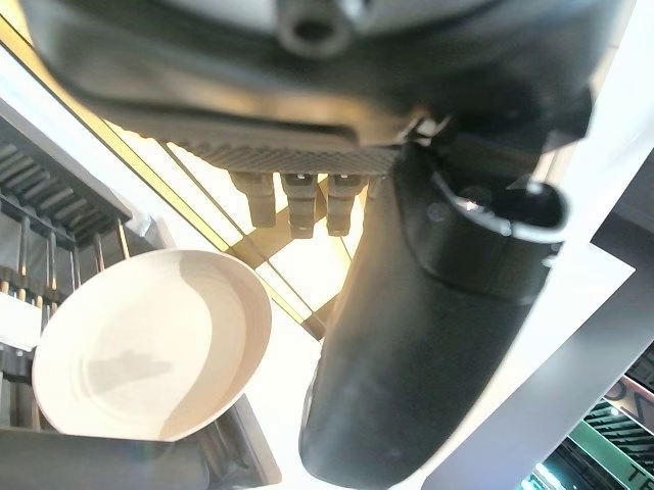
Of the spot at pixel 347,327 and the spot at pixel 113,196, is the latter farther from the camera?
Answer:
yes
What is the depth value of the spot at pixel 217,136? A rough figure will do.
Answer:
6 cm
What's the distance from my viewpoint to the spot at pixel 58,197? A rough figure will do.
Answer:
40 cm
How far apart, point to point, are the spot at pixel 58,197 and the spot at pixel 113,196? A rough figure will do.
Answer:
7 cm
